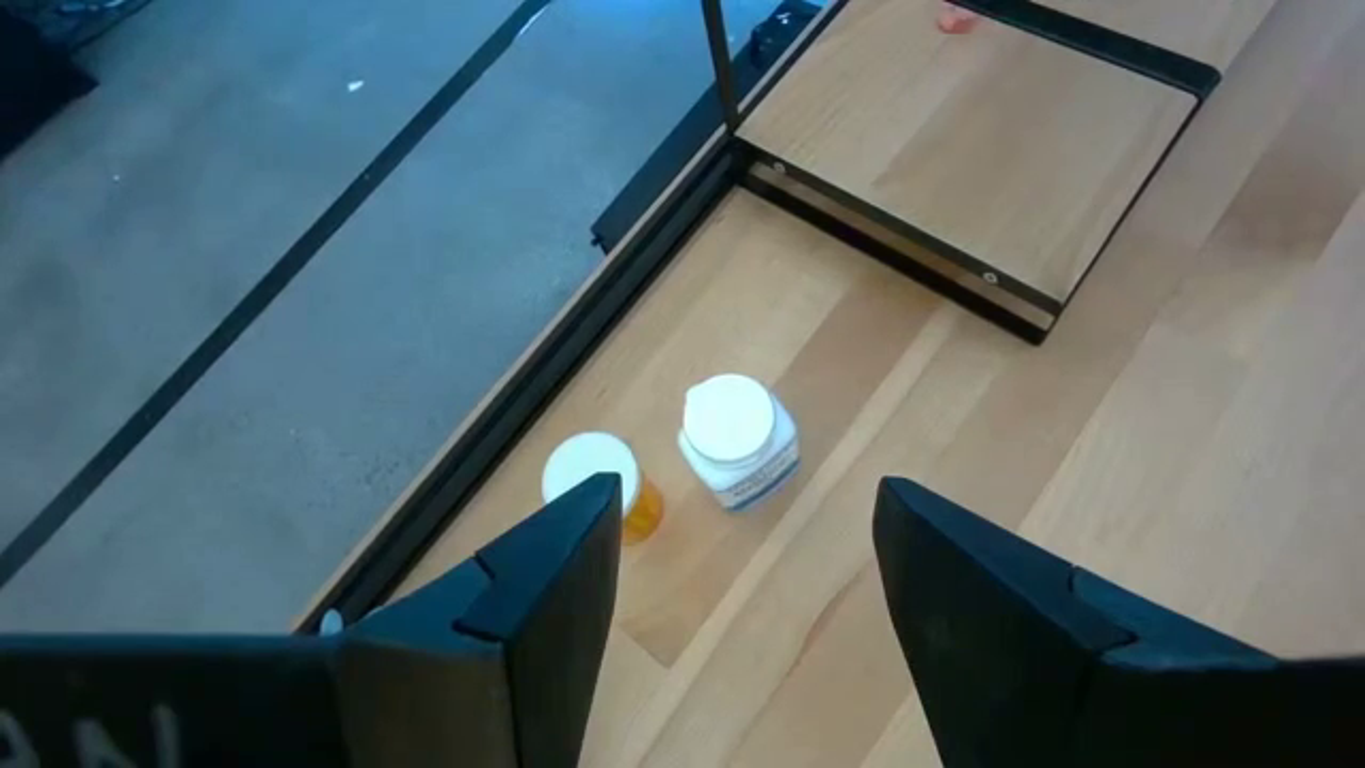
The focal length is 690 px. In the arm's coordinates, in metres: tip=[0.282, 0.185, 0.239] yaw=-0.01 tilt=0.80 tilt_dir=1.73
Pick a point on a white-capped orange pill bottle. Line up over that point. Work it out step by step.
White-capped orange pill bottle: at (576, 457)
Where the gripper would land: (800, 644)
Error right in the picture: about -0.094 m
Error up in the picture: about 0.076 m
Picture right, in the arm's axes = (cos(yaw), sin(yaw)) = (cos(-0.01), sin(-0.01)) = (1.000, -0.010)
Picture up, in the arm's axes = (-sin(yaw), cos(yaw)) = (0.010, 1.000)
Move = error right * picture right + error up * picture up = -0.094 * (1.000, -0.010) + 0.076 * (0.010, 1.000) = (-0.093, 0.077) m
New position = tip + move = (0.282, 0.185) + (-0.093, 0.077) = (0.189, 0.262) m
Length of the move = sqrt((-0.093)^2 + 0.077^2) = 0.121 m
Already lined up (within 0.02 m)? 0.121 >= 0.02, so no
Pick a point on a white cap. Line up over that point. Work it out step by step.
White cap: at (734, 444)
Where the gripper would land: (800, 644)
Error right in the picture: about -0.020 m
Error up in the picture: about 0.072 m
Picture right, in the arm's axes = (cos(yaw), sin(yaw)) = (cos(-0.01), sin(-0.01)) = (1.000, -0.010)
Picture up, in the arm's axes = (-sin(yaw), cos(yaw)) = (0.010, 1.000)
Move = error right * picture right + error up * picture up = -0.020 * (1.000, -0.010) + 0.072 * (0.010, 1.000) = (-0.019, 0.072) m
New position = tip + move = (0.282, 0.185) + (-0.019, 0.072) = (0.263, 0.257) m
Length of the move = sqrt((-0.019)^2 + 0.072^2) = 0.074 m
Already lined up (within 0.02 m)? 0.074 >= 0.02, so no
